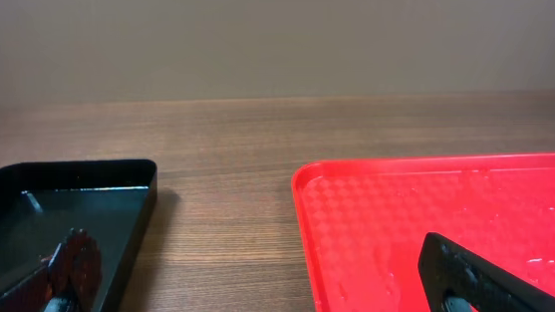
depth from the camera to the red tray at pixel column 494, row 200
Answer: 35.7 centimetres
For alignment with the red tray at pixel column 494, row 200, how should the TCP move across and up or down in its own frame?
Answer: 26.2 centimetres to the right and 14.8 centimetres down
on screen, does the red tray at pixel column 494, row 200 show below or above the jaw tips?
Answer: above
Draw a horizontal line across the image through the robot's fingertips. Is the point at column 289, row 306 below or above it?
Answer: below
